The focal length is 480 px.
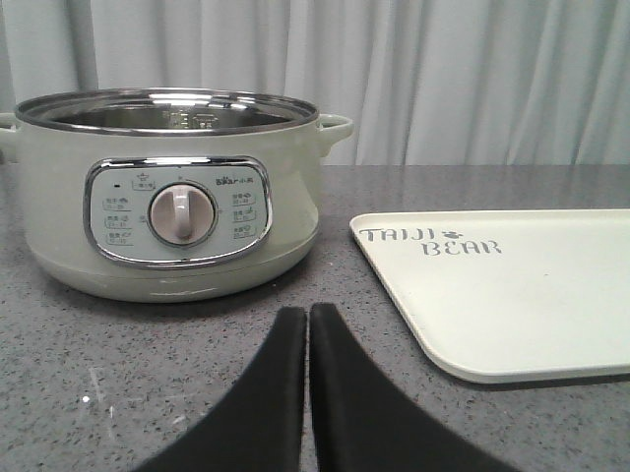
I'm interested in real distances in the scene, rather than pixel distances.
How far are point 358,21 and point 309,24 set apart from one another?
0.078 m

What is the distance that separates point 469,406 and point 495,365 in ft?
0.142

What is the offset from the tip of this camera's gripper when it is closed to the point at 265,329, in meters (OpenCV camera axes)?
(-0.027, 0.050, 0.222)

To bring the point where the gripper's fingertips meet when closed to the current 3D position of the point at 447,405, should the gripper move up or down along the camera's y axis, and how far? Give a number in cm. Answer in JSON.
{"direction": "down", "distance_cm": 7.8}

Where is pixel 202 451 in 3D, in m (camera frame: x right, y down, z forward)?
(-0.013, 0.030, 0.062)

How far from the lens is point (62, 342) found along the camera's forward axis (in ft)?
1.055

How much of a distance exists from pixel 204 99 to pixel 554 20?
578 mm

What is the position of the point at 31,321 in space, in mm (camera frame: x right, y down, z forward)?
(-190, 73, 343)

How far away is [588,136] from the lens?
0.846 meters

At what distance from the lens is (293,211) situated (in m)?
0.372

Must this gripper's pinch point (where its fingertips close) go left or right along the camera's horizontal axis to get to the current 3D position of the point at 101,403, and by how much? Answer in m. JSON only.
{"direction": "left", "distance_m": 0.111}

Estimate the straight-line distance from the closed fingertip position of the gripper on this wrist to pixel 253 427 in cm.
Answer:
5.3

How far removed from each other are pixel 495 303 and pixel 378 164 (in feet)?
1.489

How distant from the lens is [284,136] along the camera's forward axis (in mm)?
346

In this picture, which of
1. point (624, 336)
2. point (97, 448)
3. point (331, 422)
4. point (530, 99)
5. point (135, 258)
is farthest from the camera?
point (530, 99)

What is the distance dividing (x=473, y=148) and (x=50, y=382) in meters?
0.735

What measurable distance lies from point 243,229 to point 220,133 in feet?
0.219

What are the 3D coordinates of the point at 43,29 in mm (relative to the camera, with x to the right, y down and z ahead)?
(-354, -254, 668)

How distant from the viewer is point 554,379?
0.996 ft

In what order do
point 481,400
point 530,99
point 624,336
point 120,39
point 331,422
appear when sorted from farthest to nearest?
point 530,99 → point 120,39 → point 624,336 → point 481,400 → point 331,422

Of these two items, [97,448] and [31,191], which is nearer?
[97,448]

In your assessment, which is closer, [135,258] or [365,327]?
[135,258]

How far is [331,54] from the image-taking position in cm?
75.0

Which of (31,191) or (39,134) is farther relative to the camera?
(31,191)

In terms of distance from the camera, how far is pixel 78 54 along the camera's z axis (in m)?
0.699

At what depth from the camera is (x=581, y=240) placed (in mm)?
507

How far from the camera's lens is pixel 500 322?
1.169 feet
